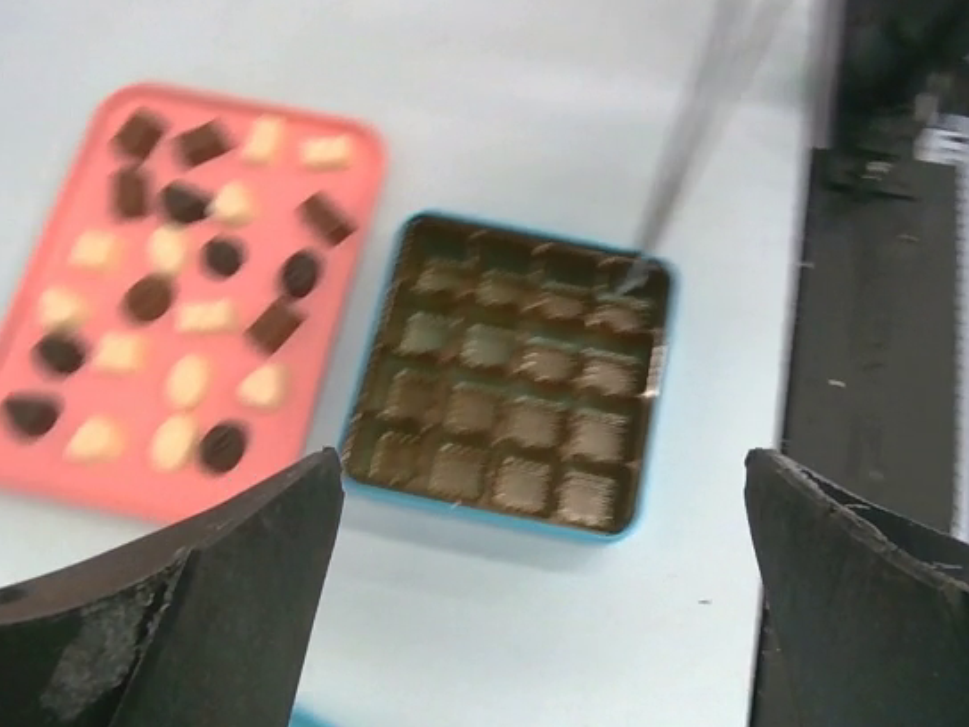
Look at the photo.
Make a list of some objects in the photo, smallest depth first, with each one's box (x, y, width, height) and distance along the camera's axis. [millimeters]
dark brown chocolate piece: [198, 421, 50, 53], 444 mm
white chocolate piece: [150, 415, 48, 57], 446 mm
dark brown chocolate piece: [2, 392, 59, 46], 448 mm
white chocolate piece: [64, 417, 61, 45], 449 mm
white chocolate piece: [237, 364, 52, 46], 454 mm
white chocolate piece: [166, 355, 44, 55], 457 mm
dark brown chocolate piece: [34, 330, 52, 46], 459 mm
dark brown chocolate piece: [246, 299, 57, 56], 467 mm
brown chocolate mold tray: [342, 214, 330, 322], 467 mm
white chocolate piece: [176, 298, 63, 35], 470 mm
dark brown chocolate piece: [123, 274, 50, 49], 473 mm
dark brown chocolate piece: [280, 249, 41, 50], 477 mm
dark brown chocolate piece: [160, 180, 52, 45], 490 mm
dark brown chocolate piece: [299, 192, 57, 54], 492 mm
white chocolate piece: [210, 182, 45, 44], 494 mm
dark brown chocolate piece: [112, 166, 38, 53], 496 mm
dark brown chocolate piece: [175, 121, 57, 46], 503 mm
dark brown chocolate piece: [112, 109, 54, 53], 505 mm
white chocolate piece: [240, 116, 45, 50], 509 mm

